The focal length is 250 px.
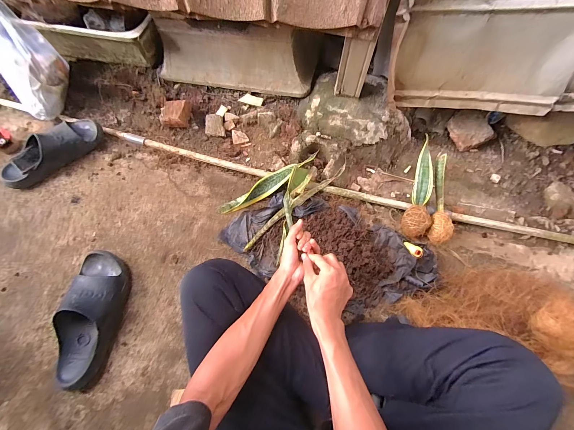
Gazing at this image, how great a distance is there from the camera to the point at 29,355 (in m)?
0.622

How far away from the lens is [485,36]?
0.580 metres

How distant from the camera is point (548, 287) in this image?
24.21 inches

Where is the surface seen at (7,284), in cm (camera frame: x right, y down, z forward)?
(-77.1, 19.2, 70.0)

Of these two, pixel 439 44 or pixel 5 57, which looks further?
pixel 5 57

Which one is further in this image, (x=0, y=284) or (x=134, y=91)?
(x=134, y=91)

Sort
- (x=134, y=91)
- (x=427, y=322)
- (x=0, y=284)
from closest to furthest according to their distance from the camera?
(x=427, y=322), (x=0, y=284), (x=134, y=91)

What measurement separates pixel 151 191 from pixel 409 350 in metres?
0.785

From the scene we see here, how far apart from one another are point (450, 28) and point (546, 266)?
67.7 cm

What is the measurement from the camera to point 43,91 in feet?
2.575

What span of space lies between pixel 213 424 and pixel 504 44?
955mm

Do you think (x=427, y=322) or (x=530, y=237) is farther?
(x=530, y=237)

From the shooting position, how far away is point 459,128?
0.834 meters

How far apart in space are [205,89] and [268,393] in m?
0.926

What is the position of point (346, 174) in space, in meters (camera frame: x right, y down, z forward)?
(0.182, -0.126, 0.779)

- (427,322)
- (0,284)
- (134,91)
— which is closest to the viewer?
(427,322)

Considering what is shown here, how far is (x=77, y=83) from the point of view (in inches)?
35.83

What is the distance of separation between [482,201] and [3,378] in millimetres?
1368

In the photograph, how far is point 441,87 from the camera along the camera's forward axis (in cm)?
69.9

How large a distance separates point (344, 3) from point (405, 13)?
160 millimetres

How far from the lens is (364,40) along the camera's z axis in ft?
1.954

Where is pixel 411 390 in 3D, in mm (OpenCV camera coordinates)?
(216, 307, 441)

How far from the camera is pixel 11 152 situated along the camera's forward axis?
849mm
